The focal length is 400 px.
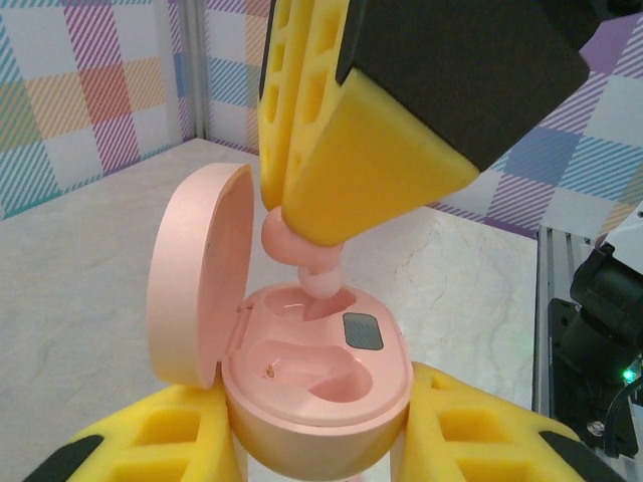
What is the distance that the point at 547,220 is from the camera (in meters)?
0.681

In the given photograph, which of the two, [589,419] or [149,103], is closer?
[589,419]

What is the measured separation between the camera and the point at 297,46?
0.092m

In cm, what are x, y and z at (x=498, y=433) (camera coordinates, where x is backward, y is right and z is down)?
(-6.7, 3.2, 3.3)

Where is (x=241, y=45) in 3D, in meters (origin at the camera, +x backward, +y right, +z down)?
(-0.781, -0.148, -0.392)

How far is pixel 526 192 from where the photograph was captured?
674 mm

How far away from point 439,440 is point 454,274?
51.6 centimetres

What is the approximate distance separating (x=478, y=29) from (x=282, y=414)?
74 millimetres

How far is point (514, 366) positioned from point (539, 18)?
436 mm

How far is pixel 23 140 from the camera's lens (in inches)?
22.78

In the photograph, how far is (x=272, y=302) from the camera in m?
0.100

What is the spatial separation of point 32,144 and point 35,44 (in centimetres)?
14.1

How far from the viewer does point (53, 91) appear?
0.598m

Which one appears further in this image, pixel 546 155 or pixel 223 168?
pixel 546 155

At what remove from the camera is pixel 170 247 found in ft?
0.216

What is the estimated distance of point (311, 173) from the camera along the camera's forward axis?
0.252 feet

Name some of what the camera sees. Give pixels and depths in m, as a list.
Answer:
- pink earbud [300, 249]: 0.091 m
- open pink charging case [302, 418]: 0.069 m

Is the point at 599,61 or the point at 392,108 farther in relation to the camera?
the point at 599,61
